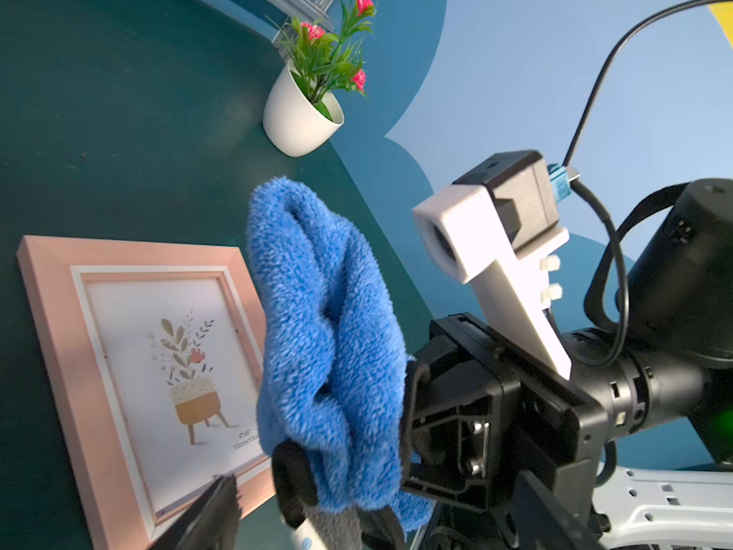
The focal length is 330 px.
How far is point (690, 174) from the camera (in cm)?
42.3
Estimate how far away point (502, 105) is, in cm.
49.0
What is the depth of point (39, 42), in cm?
26.0
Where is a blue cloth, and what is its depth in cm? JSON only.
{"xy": [327, 337], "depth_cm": 10.7}
